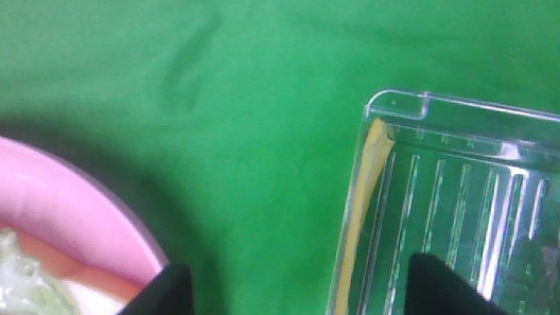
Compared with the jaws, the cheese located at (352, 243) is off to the right.
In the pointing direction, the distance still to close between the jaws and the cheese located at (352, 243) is 10 cm.
